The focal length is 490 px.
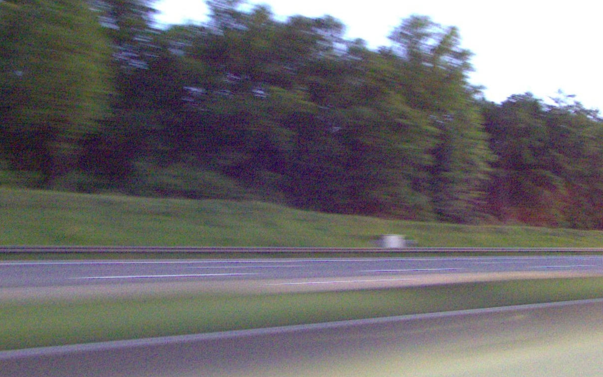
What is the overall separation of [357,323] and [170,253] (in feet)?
84.8

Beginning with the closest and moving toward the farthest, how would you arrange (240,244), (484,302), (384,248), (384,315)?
1. (384,315)
2. (484,302)
3. (240,244)
4. (384,248)

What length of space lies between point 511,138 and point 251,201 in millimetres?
45255

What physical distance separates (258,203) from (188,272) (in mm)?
19845

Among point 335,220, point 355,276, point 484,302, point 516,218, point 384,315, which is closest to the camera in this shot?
point 384,315

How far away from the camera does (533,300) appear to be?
581cm

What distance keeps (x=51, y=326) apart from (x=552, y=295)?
5.26 metres

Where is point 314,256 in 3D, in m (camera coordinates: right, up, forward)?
(0.83, -4.46, 33.28)

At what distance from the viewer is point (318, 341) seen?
3599 millimetres

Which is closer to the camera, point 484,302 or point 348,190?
point 484,302

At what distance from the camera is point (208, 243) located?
101ft

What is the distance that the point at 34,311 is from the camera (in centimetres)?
396

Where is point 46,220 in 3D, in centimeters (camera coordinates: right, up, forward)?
(-1493, -178, 2809)

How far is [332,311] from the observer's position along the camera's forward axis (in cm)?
398

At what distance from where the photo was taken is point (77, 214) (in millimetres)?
29929

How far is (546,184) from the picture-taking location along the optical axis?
7963 centimetres

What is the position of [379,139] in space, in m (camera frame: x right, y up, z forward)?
(8.15, 4.86, 53.20)

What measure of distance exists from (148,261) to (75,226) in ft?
22.4

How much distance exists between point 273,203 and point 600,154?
54.1 meters

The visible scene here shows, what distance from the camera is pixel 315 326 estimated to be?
3.74 m

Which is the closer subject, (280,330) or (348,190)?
(280,330)

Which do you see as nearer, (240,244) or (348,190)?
(240,244)

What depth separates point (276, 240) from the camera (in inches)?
1320
